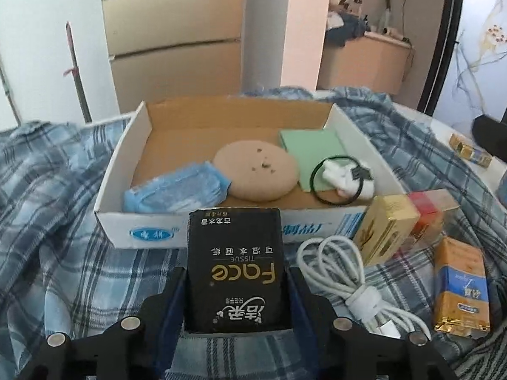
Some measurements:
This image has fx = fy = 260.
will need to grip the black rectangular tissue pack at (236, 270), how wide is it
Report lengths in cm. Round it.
roughly 4 centimetres
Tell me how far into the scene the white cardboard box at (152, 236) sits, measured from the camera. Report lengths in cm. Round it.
roughly 17 centimetres
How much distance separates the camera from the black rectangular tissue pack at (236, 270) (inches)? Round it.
roughly 4 inches
